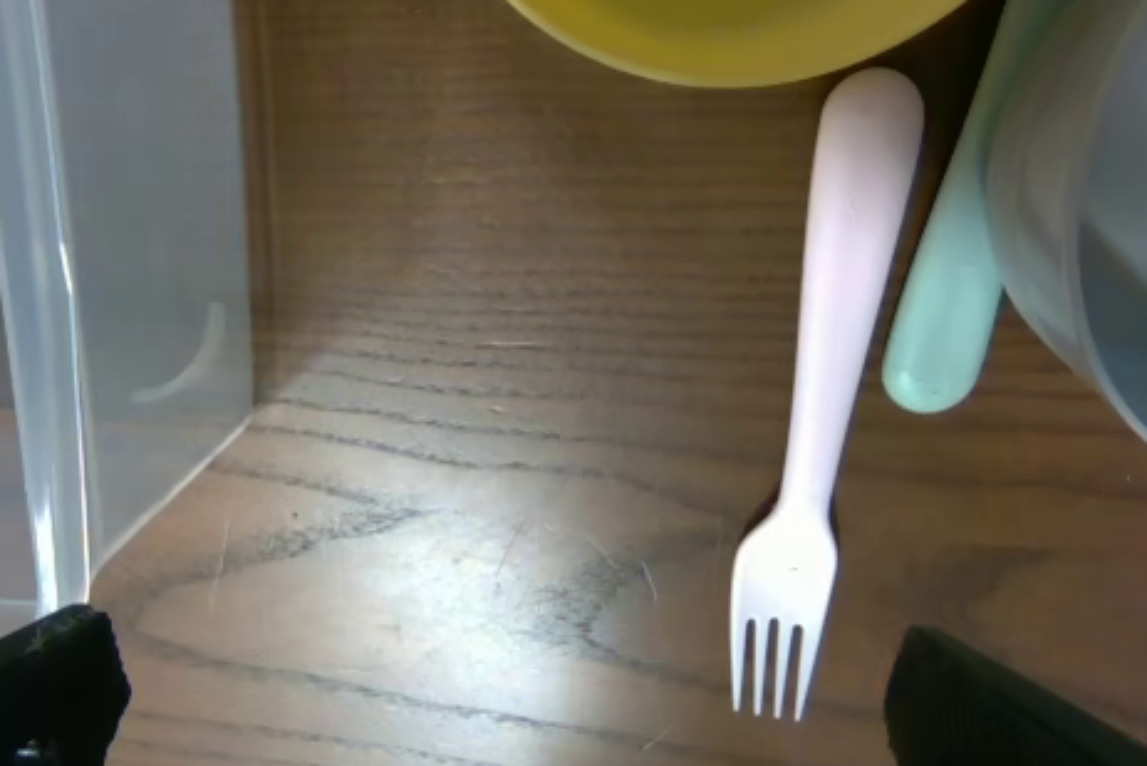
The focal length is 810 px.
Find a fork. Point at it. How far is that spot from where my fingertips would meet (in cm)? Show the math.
Where the fingertips would meet: at (491, 683), depth ≈ 9.5 cm
Fork: at (873, 120), depth ≈ 17.3 cm
Forward = object depth - fingertip depth = 17.3 - 9.5 = 7.8 cm
Right of the fingertips ≈ 8.3 cm
Down from the fingertips ≈ -9.3 cm
Straight-line distance = √(forward² + right² + down²) = √(7.8² + 8.3² + (-9.3)²) = 14.7 cm
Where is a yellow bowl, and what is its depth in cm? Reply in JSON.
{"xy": [694, 16], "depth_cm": 17.7}
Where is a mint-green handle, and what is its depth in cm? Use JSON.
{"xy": [942, 325], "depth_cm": 18.2}
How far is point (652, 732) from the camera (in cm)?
23.1
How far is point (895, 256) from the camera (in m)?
0.19
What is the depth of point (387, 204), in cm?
20.2
